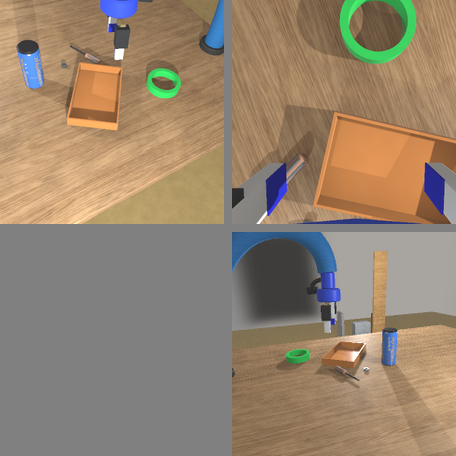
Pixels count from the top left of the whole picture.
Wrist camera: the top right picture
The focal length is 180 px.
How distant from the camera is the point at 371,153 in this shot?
0.261 meters

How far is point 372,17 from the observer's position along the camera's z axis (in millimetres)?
252

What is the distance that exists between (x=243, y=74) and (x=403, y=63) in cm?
22.5

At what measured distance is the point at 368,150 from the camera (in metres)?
0.261

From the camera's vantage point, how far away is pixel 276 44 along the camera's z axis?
26.1 centimetres

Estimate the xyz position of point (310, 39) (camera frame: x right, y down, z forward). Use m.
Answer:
(-0.046, -0.102, 0.258)

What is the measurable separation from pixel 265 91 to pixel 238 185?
5.61 inches

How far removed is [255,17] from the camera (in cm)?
26.0

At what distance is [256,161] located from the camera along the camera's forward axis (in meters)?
0.273

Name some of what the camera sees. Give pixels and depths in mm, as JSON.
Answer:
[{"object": "tray", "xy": [388, 169], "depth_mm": 261}, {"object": "screwdriver", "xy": [295, 165], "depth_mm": 252}]

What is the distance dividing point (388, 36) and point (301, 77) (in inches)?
5.35

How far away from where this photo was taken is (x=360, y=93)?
10.20 inches

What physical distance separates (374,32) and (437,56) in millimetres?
96

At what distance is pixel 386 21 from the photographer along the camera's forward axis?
0.823ft

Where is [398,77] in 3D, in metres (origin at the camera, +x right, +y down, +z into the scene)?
(0.078, -0.049, 0.255)
